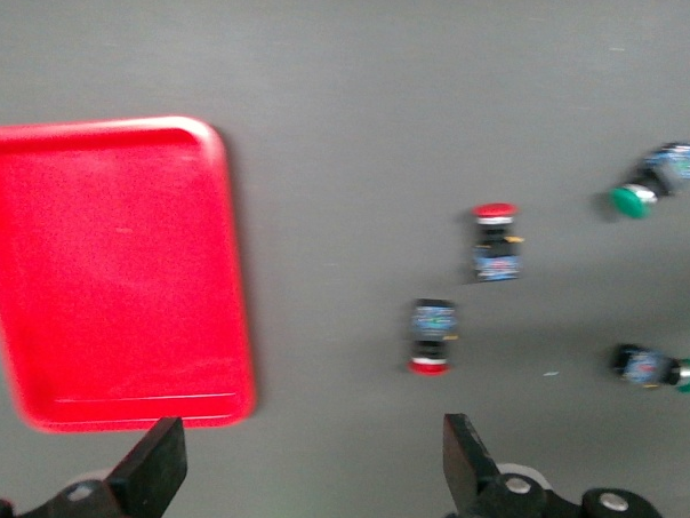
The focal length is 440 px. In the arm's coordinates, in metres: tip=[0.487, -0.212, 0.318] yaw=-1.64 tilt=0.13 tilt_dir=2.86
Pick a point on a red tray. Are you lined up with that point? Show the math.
Red tray: at (112, 273)
Going straight down, the gripper lands at: (342, 270)
Offset right in the image ≈ -0.252 m
Offset up in the image ≈ 0.002 m
Image right, in the arm's axes = (cos(yaw), sin(yaw)) = (cos(-1.64), sin(-1.64)) = (-0.069, -0.998)
Image up, in the arm's axes = (-sin(yaw), cos(yaw)) = (0.998, -0.069)
Move = offset right × image right + offset up × image up = -0.252 × (-0.069, -0.998) + 0.002 × (0.998, -0.069) = (0.019, 0.251) m
Goal = tip + move = (0.487, -0.212) + (0.019, 0.251) = (0.506, 0.039) m
Length of the move = √(0.019² + 0.251²) = 0.252 m
Lined up (within 0.02 m)? 0.252 ≥ 0.02, so no
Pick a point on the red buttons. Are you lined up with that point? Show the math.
Red buttons: at (433, 336)
Going straight down, the gripper lands at: (342, 270)
Offset right in the image ≈ 0.096 m
Offset up in the image ≈ -0.068 m
Image right, in the arm's axes = (cos(yaw), sin(yaw)) = (cos(-1.64), sin(-1.64)) = (-0.069, -0.998)
Image up, in the arm's axes = (-sin(yaw), cos(yaw)) = (0.998, -0.069)
Move = offset right × image right + offset up × image up = 0.096 × (-0.069, -0.998) + (-0.068) × (0.998, -0.069) = (-0.074, -0.091) m
Goal = tip + move = (0.487, -0.212) + (-0.074, -0.091) = (0.413, -0.303) m
Length of the move = √((-0.074)² + (-0.091)²) = 0.117 m
Lined up (within 0.02 m)? 0.117 ≥ 0.02, so no
